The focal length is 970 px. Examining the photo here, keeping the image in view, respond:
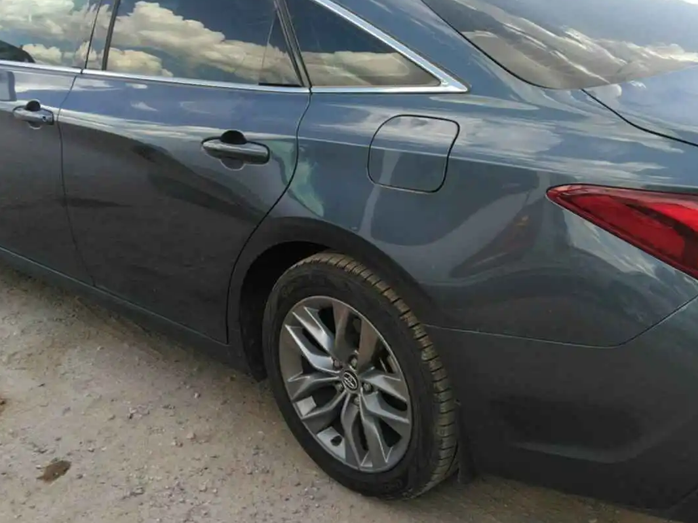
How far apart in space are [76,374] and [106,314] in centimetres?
52

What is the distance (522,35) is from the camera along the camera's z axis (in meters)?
2.54

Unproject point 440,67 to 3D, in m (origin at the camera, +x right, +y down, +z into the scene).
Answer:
(0.24, -0.51, 2.49)

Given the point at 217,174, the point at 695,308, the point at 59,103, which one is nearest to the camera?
the point at 695,308

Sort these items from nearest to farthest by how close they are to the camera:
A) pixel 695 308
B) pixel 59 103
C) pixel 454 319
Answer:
pixel 695 308, pixel 454 319, pixel 59 103

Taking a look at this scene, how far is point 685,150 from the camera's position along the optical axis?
205 centimetres

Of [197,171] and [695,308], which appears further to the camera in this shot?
[197,171]

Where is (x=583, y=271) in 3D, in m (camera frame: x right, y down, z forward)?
(0.52, 0.02, 2.11)

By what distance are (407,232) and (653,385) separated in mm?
702

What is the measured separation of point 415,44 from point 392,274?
24.5 inches

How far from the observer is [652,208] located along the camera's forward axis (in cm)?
203

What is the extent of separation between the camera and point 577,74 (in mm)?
2407

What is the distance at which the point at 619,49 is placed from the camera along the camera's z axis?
2.55 meters

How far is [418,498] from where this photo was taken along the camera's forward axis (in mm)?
2866

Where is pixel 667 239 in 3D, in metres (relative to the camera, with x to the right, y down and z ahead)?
(0.68, -0.05, 2.02)

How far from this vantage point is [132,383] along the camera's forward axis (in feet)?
12.2

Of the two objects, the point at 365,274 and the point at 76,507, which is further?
the point at 76,507

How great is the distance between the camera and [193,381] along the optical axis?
3.69 m

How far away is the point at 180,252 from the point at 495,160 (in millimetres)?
1278

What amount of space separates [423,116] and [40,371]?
6.99 ft

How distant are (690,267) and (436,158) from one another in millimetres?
682

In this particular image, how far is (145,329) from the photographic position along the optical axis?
3.67 meters

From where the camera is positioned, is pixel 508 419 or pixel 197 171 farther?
pixel 197 171
